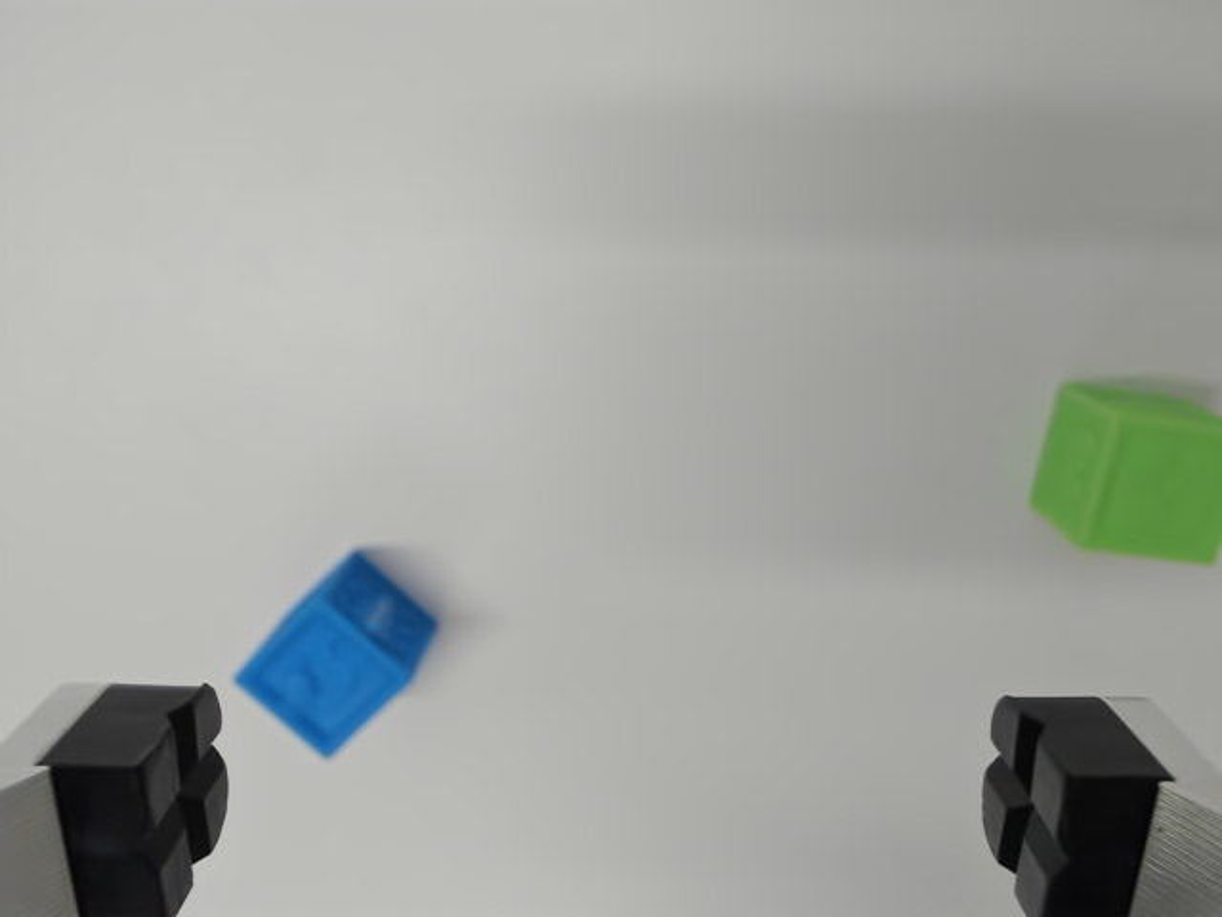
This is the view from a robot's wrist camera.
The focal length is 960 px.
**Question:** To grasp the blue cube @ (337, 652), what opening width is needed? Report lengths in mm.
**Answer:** I'd estimate 75 mm.

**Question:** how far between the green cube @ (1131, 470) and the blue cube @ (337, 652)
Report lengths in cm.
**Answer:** Best guess: 32.3 cm.

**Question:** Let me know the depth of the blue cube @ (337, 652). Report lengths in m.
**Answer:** 0.404 m from the camera.

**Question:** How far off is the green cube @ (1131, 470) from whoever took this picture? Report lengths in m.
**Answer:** I'd estimate 0.370 m.

